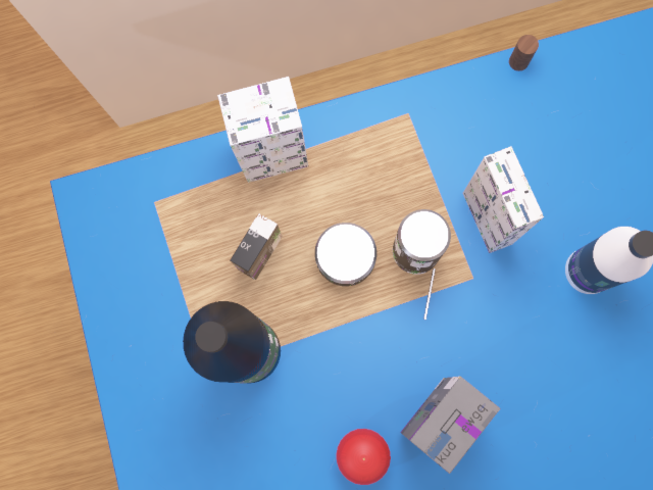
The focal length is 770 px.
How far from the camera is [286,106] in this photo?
3.094 ft

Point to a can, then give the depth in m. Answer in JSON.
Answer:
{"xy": [345, 254], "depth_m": 1.051}

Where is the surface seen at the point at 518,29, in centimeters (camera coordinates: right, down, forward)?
(45.1, -50.7, 183.0)

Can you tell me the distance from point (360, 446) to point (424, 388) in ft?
0.430

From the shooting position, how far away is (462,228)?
1.092m

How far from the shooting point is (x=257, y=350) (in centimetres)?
82.8

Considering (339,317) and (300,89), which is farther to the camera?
(300,89)

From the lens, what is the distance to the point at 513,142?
1.112 meters

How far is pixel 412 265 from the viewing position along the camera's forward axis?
1.013 meters

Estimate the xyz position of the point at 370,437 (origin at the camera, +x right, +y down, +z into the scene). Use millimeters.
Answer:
(57, 246, 990)

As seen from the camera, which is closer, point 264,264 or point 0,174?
point 264,264

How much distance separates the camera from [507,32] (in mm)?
1829

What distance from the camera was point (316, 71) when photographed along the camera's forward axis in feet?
5.984

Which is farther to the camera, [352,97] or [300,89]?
[300,89]

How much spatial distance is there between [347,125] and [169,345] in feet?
1.327

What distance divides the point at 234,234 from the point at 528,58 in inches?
18.90

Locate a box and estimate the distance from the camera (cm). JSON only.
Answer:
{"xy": [450, 422], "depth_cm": 88.6}

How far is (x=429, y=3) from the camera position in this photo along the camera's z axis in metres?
1.653

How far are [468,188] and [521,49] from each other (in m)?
0.208
